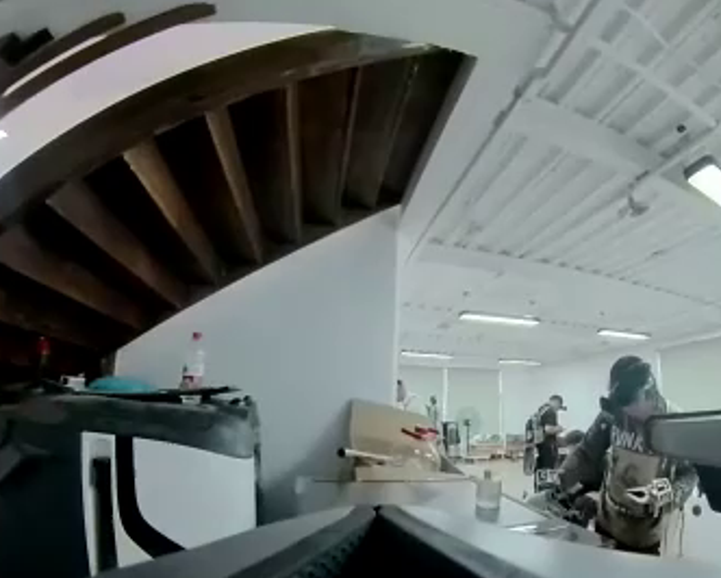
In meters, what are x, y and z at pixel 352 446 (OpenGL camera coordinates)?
(-0.048, -0.850, -1.638)

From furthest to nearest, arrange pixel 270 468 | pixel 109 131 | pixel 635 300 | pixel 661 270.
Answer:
pixel 635 300 → pixel 661 270 → pixel 270 468 → pixel 109 131

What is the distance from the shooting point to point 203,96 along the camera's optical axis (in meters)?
0.898

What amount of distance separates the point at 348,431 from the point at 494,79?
77.69 inches

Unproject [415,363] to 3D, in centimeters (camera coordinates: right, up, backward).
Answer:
(86.0, -115.5, -493.4)

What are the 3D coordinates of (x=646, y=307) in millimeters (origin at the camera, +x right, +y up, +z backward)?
(3994, -106, -3710)

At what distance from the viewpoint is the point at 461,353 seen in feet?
15.730

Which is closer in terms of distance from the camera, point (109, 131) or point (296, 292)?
point (109, 131)

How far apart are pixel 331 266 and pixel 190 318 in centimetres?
94.3

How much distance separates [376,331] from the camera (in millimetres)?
2124

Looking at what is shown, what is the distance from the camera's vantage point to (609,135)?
4.931 feet

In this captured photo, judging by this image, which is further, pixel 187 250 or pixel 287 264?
pixel 287 264

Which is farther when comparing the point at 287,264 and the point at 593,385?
the point at 593,385

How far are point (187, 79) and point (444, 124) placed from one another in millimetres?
1107

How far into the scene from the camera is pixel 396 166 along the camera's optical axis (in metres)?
2.049

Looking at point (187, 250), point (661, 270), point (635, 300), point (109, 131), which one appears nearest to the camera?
point (109, 131)

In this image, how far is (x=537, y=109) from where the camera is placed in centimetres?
145.8

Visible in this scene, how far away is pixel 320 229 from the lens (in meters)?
2.166

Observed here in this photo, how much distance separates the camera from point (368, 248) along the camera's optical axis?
2269 mm

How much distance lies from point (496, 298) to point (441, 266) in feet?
4.273

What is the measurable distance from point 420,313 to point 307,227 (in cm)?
254.4

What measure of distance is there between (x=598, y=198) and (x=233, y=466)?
2.742m

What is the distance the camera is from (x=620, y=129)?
153.4 cm
